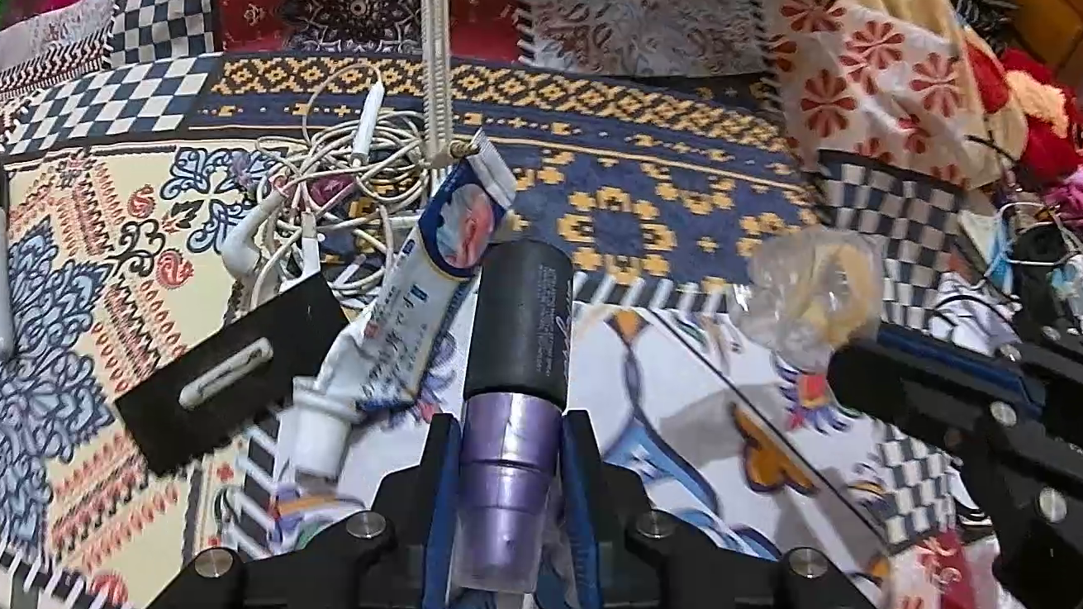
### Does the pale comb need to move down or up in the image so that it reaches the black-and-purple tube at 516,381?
down

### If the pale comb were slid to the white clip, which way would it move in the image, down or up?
down

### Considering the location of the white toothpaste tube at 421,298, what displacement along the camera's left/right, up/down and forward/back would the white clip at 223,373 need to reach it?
right: 5.2 centimetres / up: 2.0 centimetres / forward: 1.8 centimetres

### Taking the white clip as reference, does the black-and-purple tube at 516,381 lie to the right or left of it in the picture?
right

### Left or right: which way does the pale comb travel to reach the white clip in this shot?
left

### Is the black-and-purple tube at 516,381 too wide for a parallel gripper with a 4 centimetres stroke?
no

